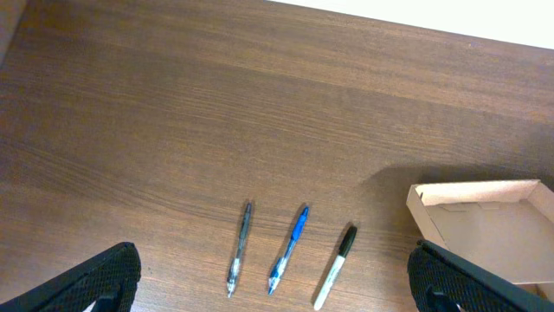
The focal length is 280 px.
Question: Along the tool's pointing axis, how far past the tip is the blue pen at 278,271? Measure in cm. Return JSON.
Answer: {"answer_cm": 23.8}

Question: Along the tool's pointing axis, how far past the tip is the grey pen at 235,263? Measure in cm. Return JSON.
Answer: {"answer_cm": 24.6}

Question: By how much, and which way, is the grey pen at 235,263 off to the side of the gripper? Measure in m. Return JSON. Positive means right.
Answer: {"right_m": -0.065}

